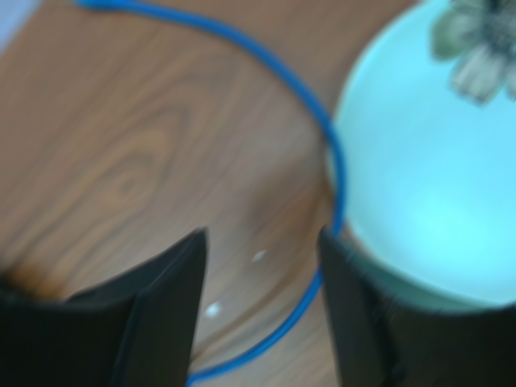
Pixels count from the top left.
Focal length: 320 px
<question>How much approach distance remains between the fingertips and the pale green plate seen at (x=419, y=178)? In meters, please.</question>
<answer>0.060</answer>
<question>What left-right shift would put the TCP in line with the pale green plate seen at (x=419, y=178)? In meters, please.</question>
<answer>0.102 right</answer>
